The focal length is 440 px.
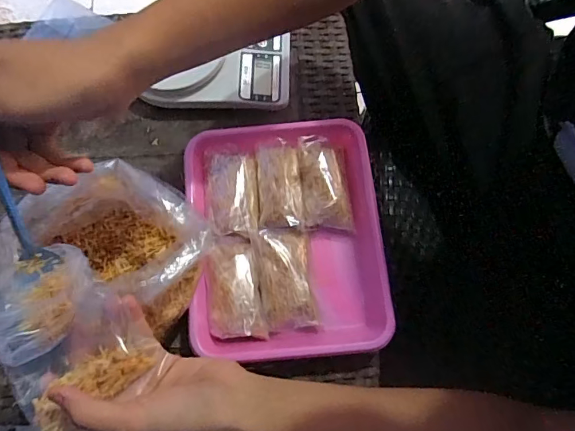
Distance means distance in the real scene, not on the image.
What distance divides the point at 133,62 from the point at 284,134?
0.196 metres

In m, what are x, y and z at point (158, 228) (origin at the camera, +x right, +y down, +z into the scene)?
(-0.115, 0.012, 0.389)

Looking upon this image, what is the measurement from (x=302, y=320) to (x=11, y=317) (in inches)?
8.66

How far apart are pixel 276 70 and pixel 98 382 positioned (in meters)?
0.344

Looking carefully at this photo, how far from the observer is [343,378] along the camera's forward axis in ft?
1.311

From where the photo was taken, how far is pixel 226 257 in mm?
404

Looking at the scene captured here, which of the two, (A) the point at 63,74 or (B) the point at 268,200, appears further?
(B) the point at 268,200

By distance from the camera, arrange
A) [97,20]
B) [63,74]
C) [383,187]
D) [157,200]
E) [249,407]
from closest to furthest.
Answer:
1. [63,74]
2. [249,407]
3. [157,200]
4. [97,20]
5. [383,187]

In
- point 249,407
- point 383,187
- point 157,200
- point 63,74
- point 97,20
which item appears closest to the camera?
point 63,74

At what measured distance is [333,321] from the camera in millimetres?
402

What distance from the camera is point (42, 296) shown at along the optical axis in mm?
280

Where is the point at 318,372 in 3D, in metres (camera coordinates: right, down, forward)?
(0.028, 0.144, 0.400)

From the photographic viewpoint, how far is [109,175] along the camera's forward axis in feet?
1.247

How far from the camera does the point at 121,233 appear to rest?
0.401 m

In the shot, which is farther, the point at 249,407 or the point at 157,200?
the point at 157,200

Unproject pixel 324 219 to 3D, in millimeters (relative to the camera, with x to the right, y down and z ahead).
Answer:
(35, 4, 416)

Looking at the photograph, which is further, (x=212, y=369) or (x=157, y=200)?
(x=157, y=200)

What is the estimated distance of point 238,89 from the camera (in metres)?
0.458

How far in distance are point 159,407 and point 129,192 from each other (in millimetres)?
194

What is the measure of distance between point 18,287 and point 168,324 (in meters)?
0.120

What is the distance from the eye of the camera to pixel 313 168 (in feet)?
1.390

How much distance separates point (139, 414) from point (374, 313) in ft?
0.732

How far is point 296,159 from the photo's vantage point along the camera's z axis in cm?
42.9
